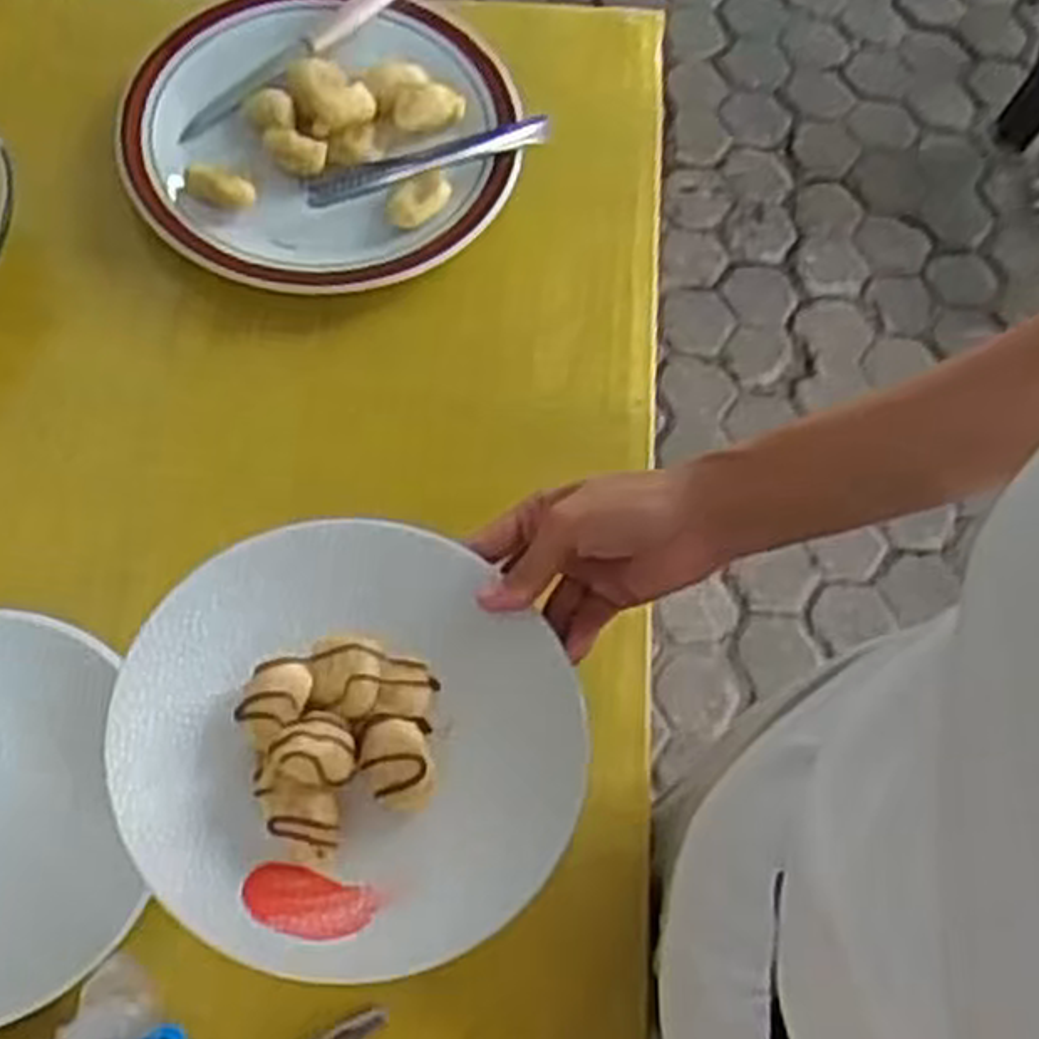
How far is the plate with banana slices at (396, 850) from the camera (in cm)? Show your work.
Edges: (104, 751), (589, 751)
Real size ≈ 20.9 cm
Apparent size = 589 − 104 = 485 px
Focal length ≈ 1320 px
Depth = focal length × real size ÷ apparent size = 1320 × 20.9 ÷ 485 = 56.9 cm
